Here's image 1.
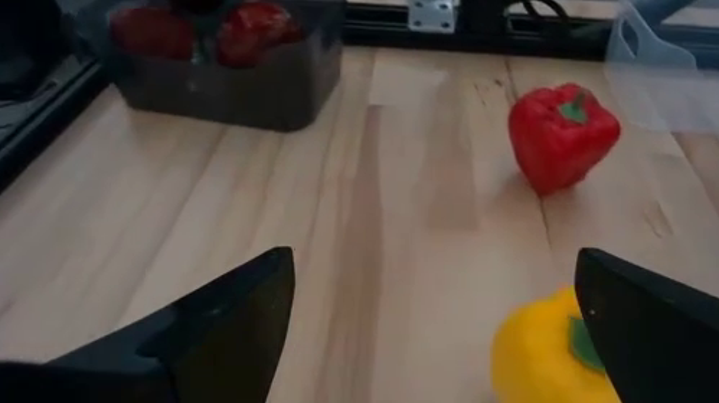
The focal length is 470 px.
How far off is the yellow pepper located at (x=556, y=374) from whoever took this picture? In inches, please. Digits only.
6.5
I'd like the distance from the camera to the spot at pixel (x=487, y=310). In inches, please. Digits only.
10.7
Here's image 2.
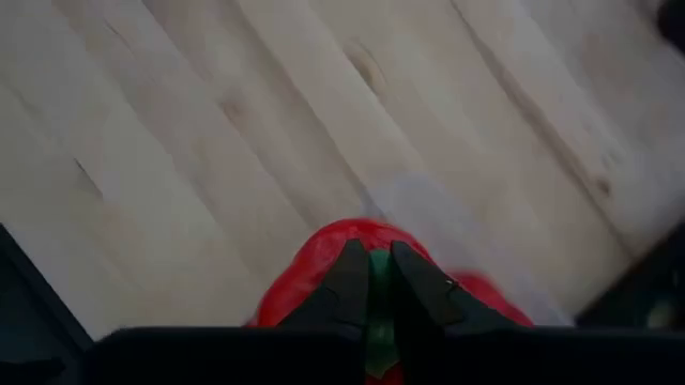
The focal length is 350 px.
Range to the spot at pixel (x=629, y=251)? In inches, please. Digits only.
10.2
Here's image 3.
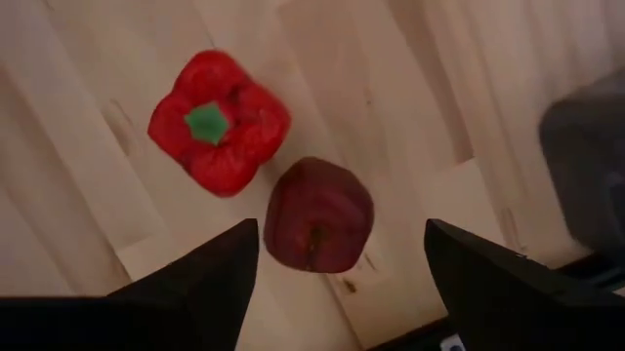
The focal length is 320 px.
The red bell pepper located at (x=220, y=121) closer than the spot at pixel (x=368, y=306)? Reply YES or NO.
YES
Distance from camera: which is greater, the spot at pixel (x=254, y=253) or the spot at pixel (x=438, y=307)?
spot at pixel (x=438, y=307)
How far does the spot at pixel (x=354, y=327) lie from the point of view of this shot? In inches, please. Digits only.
10.1
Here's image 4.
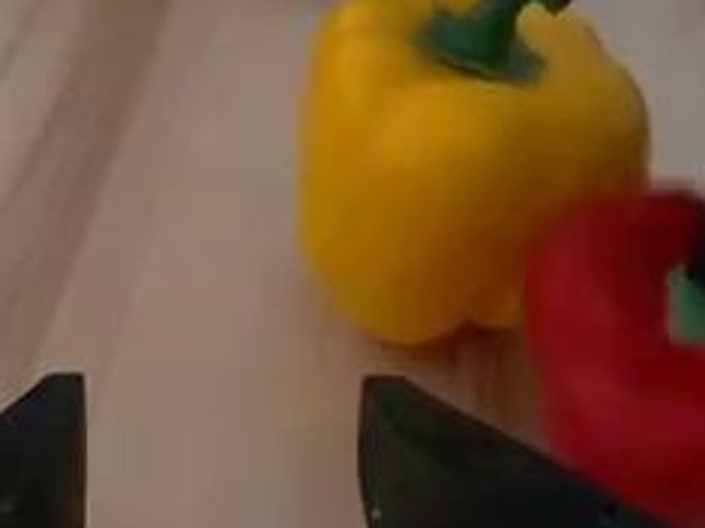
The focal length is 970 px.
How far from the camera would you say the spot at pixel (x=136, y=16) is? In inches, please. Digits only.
13.4
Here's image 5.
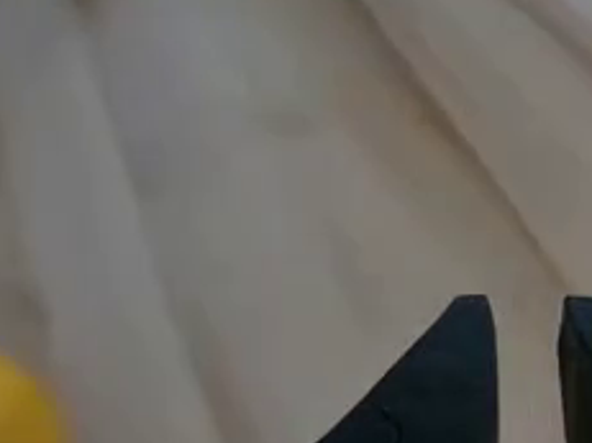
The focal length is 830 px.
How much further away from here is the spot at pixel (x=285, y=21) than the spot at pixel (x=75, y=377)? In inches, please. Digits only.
4.4
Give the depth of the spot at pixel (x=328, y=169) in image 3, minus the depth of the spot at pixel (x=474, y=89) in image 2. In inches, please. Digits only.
-1.8
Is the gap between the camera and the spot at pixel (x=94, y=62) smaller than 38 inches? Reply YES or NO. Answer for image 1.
YES
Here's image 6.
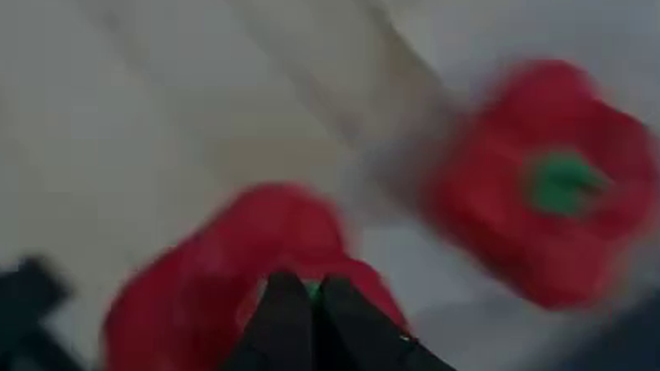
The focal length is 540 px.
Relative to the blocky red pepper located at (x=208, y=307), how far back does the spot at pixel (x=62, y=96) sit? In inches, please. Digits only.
3.8
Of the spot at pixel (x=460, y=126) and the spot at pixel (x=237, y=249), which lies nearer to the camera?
spot at pixel (x=237, y=249)
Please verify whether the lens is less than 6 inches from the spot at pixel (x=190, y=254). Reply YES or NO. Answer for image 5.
NO
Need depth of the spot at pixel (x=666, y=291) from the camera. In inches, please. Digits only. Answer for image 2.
9.7
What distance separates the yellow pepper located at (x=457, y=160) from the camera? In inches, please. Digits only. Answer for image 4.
7.8
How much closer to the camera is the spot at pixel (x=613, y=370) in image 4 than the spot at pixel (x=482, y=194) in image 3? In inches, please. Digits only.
2.8
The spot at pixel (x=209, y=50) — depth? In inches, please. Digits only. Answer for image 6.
8.5
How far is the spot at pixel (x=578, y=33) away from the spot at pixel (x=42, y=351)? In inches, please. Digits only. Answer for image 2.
16.8
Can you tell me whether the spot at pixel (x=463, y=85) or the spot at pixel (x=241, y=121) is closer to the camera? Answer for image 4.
spot at pixel (x=463, y=85)
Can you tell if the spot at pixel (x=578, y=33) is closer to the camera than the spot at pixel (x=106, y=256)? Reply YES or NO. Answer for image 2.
NO
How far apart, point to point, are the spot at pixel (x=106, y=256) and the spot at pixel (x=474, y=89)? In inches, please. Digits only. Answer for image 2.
10.7
